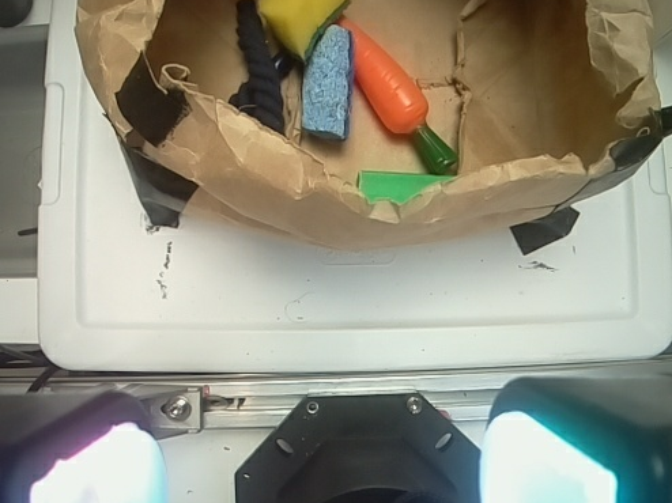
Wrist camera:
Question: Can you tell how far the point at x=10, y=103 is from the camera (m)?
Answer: The estimated depth of the point at x=10, y=103 from the camera is 0.36 m.

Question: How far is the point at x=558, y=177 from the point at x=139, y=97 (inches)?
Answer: The Euclidean distance from the point at x=558, y=177 to the point at x=139, y=97 measures 7 in.

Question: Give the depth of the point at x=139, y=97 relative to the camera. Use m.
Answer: From the lens, the point at x=139, y=97 is about 0.17 m away.

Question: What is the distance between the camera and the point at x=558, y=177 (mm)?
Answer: The point at x=558, y=177 sits 185 mm from the camera.

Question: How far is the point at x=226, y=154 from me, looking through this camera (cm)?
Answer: Relative to the camera, the point at x=226, y=154 sits at a depth of 17 cm.

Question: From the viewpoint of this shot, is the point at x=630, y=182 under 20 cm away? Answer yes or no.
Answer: no

